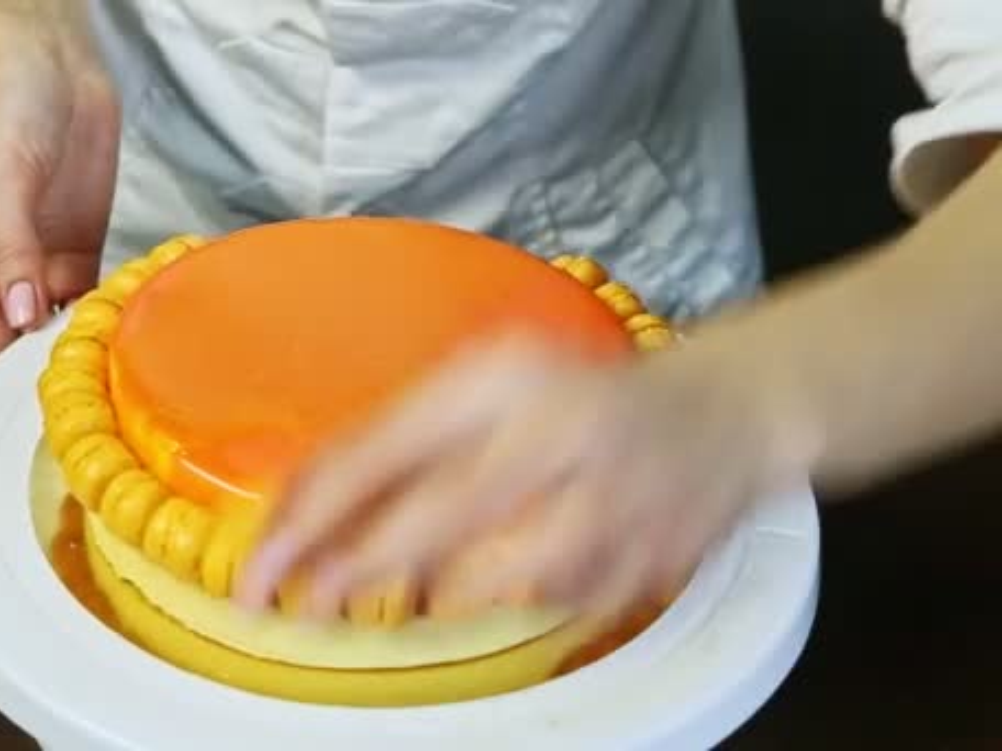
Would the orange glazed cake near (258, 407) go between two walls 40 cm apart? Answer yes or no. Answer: Yes.
